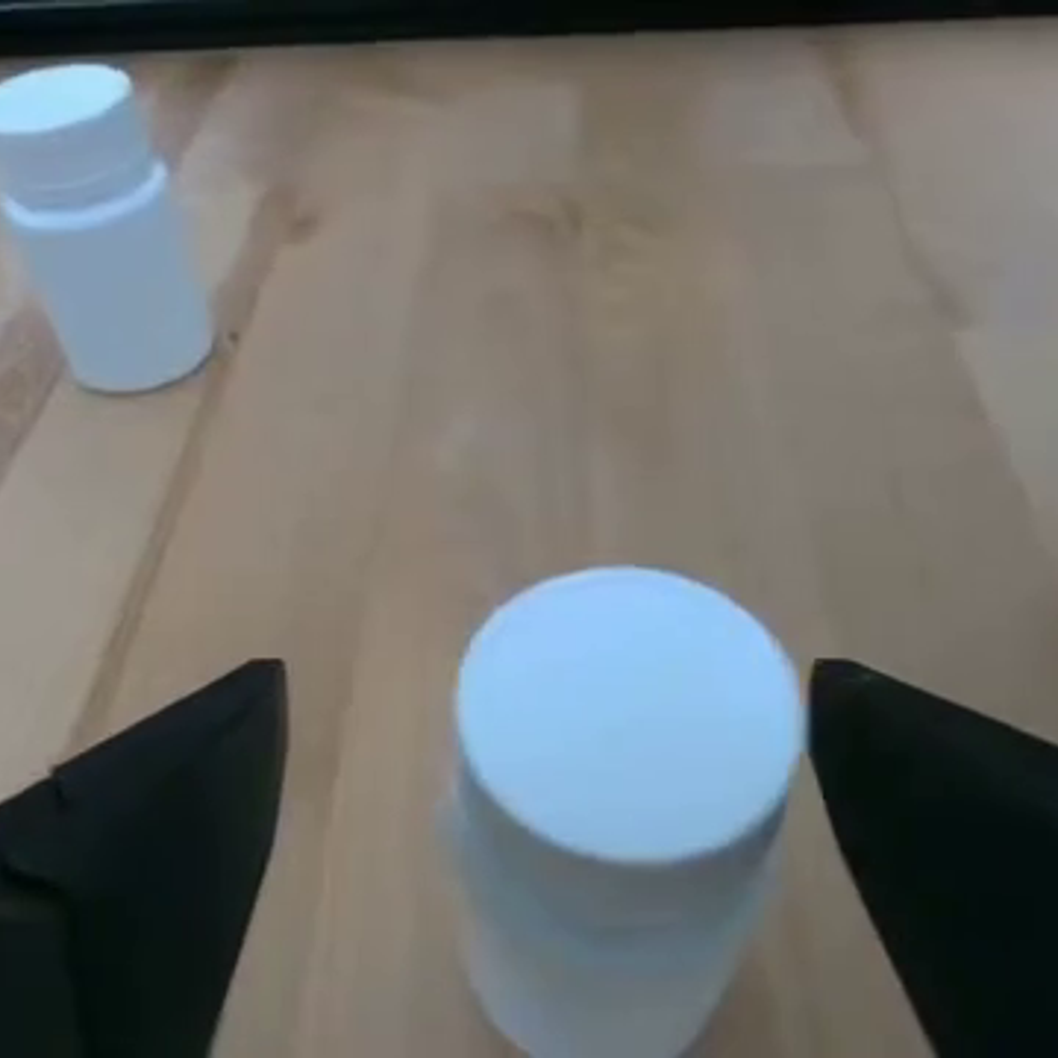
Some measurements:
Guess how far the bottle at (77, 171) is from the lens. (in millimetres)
205 millimetres.
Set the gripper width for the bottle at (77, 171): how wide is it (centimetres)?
3.7 centimetres.
